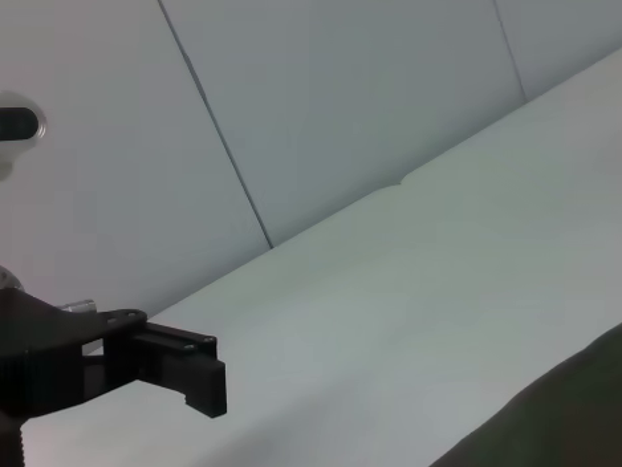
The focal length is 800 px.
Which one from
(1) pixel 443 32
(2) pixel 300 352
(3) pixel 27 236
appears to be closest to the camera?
(2) pixel 300 352

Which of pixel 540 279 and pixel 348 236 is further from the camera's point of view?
pixel 348 236

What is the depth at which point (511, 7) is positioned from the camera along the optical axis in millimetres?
982

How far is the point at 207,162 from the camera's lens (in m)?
0.867

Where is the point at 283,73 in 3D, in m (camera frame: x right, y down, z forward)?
(-0.031, -0.177, 0.882)

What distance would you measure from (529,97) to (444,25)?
6.12 inches

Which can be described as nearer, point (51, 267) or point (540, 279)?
point (540, 279)

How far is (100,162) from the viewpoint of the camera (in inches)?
32.41

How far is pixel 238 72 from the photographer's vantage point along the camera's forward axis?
2.832 ft

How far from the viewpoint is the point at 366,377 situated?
552mm

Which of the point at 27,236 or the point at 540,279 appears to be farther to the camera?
the point at 27,236

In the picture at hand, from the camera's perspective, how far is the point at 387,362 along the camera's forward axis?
1.828 feet

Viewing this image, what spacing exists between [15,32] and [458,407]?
55.8 cm

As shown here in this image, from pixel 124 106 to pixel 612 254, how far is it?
0.499 meters

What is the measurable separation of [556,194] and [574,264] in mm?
143

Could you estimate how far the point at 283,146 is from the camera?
0.897m

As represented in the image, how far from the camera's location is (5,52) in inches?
30.38

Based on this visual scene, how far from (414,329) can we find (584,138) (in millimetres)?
336

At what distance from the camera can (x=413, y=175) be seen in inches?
36.36

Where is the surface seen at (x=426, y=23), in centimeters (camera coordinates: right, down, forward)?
(13.6, -24.7, 94.0)

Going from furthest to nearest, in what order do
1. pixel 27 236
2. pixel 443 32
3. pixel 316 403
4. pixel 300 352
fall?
1. pixel 443 32
2. pixel 27 236
3. pixel 300 352
4. pixel 316 403

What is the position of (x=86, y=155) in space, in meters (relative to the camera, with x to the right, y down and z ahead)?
(-0.227, -0.079, 0.818)

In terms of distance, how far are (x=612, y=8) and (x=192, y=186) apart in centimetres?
59.6
